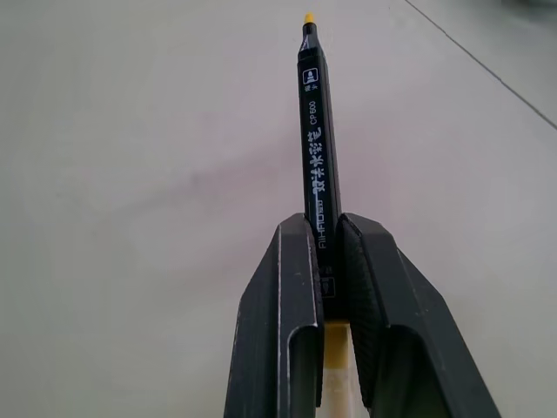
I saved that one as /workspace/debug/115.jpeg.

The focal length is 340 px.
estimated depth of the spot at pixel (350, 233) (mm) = 81
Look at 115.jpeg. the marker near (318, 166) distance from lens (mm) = 97
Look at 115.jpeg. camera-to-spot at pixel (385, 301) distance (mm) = 61
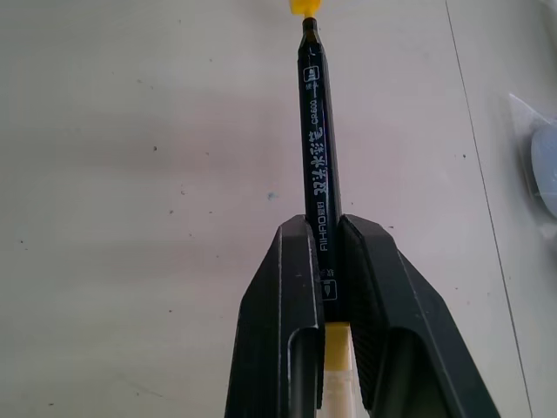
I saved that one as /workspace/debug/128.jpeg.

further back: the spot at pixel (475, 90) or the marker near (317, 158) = spot at pixel (475, 90)
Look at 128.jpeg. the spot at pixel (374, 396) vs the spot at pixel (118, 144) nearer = spot at pixel (374, 396)
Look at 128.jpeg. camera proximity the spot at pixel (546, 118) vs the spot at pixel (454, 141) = spot at pixel (454, 141)
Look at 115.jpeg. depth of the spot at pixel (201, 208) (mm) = 168
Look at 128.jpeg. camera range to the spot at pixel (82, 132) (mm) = 134
